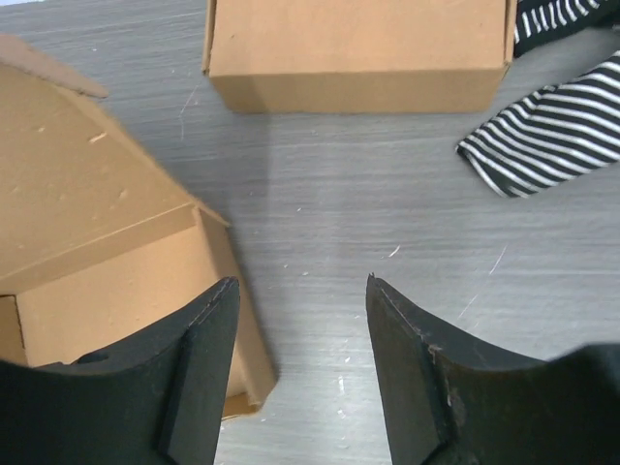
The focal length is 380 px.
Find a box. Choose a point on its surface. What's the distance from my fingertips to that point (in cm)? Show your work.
Where the fingertips would meet: pixel (299, 282), depth ≈ 14.9 cm
Box: pixel (278, 55), depth ≈ 33.6 cm
Ahead = object depth − fingertip depth = 33.6 − 14.9 = 18.7 cm
Right of the fingertips ≈ -2.1 cm
Down from the fingertips ≈ -17.9 cm
Total distance = √(ahead² + right² + down²) = √(18.7² + (-2.1)² + (-17.9)²) = 26.0 cm
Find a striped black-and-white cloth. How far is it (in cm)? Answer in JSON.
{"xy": [558, 135], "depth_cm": 31.7}
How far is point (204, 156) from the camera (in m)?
0.408
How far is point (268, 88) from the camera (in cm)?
35.8
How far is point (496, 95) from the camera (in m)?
0.358
